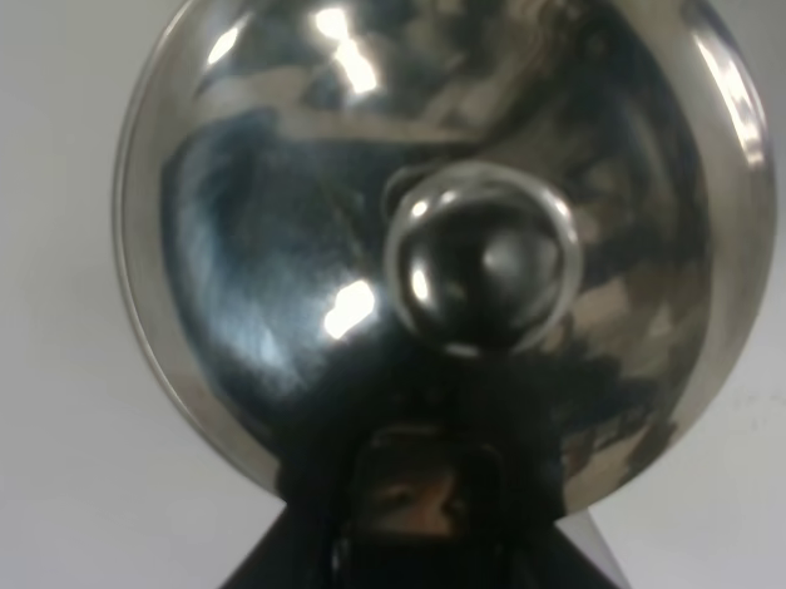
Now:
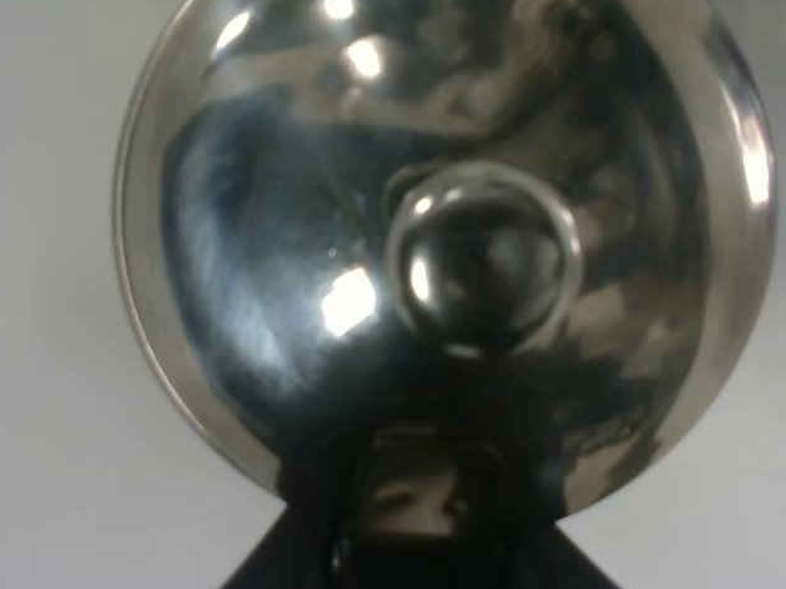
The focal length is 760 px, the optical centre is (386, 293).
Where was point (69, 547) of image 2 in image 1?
[92, 514]
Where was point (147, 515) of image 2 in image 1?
[166, 479]
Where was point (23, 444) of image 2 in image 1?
[40, 416]
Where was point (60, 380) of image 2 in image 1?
[72, 350]
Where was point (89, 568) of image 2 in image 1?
[113, 534]
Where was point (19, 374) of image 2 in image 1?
[31, 347]
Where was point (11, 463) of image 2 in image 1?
[30, 435]
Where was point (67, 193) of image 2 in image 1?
[65, 163]
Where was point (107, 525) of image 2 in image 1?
[128, 491]
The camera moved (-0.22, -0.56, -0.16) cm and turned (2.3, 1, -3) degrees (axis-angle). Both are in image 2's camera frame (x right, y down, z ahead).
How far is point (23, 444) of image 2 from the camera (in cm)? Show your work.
In image 1: (40, 416)
Lens distortion: small
Corrected for the turn = (40, 416) rotated by (-2.3, -1, 3) degrees = (15, 430)
Parallax in y = 430 - 444 = -14 px
Pixels from centre = 430 - 293 = 137 px
Depth = (focal length * move down - pixels from centre * move ahead) / parallax = (760 * (-0.56) - 137 * (-0.16)) / (-14) = (-425.6 - (-21.92)) / (-14) = -403.68 / (-14) = 28.8 cm
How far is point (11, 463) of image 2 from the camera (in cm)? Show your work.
In image 1: (30, 435)
Lens distortion: small
Corrected for the turn = (30, 435) rotated by (-2.3, -1, 3) degrees = (3, 449)
Parallax in y = 449 - 463 = -14 px
Pixels from centre = 449 - 293 = 156 px
Depth = (focal length * move down - pixels from centre * move ahead) / parallax = (760 * (-0.56) - 156 * (-0.16)) / (-14) = (-425.6 - (-24.96)) / (-14) = -400.64 / (-14) = 28.6 cm
